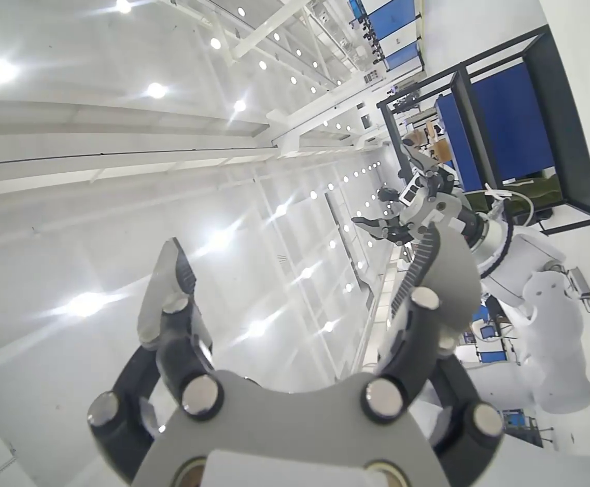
Of the two, the spot at pixel x=457, y=115 and the spot at pixel x=525, y=464, the one nearest the camera is the spot at pixel x=525, y=464.
The camera's distance to the spot at pixel x=543, y=456 comes out to 353 mm.
Of the spot at pixel x=533, y=155 and the spot at pixel x=500, y=15, the one sitting further away is the spot at pixel x=500, y=15.
Of the spot at pixel x=442, y=204 and the spot at pixel x=538, y=79, the shallower in depth is the spot at pixel x=442, y=204.
The straight-line distance between the spot at pixel x=442, y=204 and the spot at pixel x=538, y=79 is 1353 mm.
